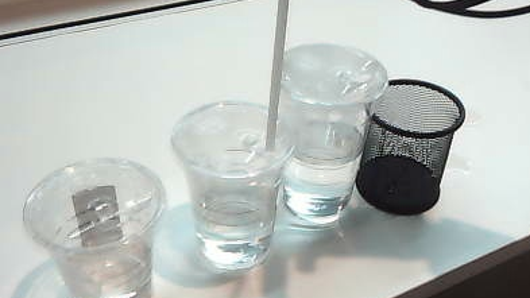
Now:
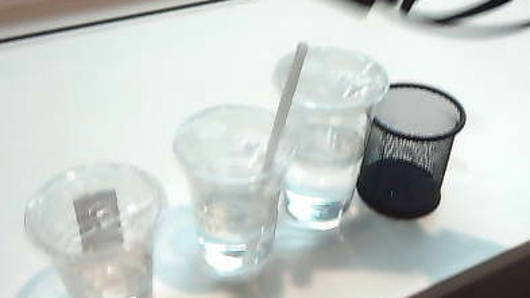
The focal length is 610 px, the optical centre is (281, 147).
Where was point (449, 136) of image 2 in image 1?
[448, 133]
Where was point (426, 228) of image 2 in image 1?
[427, 223]
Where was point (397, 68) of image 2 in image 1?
[395, 65]
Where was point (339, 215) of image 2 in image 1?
[338, 210]
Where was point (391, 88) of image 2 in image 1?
[390, 85]
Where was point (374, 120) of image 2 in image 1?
[373, 117]
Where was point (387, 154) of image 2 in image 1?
[386, 150]
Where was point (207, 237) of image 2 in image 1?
[205, 232]
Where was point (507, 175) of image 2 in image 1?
[506, 171]
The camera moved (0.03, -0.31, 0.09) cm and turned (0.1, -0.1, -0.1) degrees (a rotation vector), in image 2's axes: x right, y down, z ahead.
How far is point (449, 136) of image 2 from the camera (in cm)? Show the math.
Same point in image 1: (448, 133)
Lens distortion: small
Without the rotation = (448, 133) rotated by (-0.1, 0.1, 0.1) degrees = (449, 134)
Parallax in y = 134 - 136 = -2 px, too small to triangulate
Depth by eye ≈ 53.8 cm
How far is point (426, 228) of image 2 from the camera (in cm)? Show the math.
Same point in image 1: (427, 223)
Lens distortion: small
Without the rotation = (427, 223) rotated by (-0.1, 0.1, 0.1) degrees = (428, 224)
Parallax in y = 224 - 228 = -4 px, too small to triangulate
Depth by eye ≈ 58.0 cm
